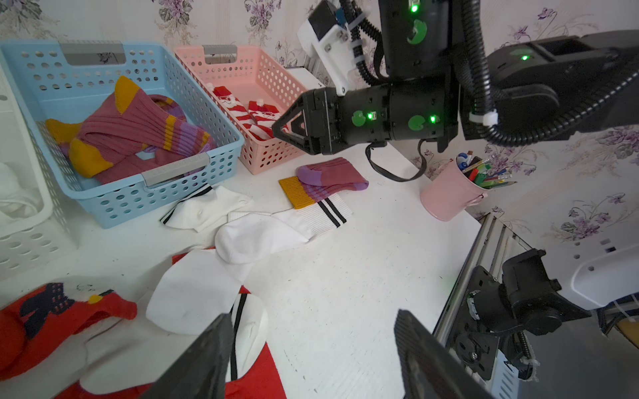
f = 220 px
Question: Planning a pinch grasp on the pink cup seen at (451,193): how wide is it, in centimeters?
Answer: Around 11.0 cm, I'd say.

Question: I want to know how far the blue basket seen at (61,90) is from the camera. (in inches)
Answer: It's about 14.7 in away.

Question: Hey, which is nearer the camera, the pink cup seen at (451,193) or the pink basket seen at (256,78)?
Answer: Looks like the pink cup.

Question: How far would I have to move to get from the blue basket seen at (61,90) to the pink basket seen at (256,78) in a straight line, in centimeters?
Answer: That's roughly 37.7 cm.

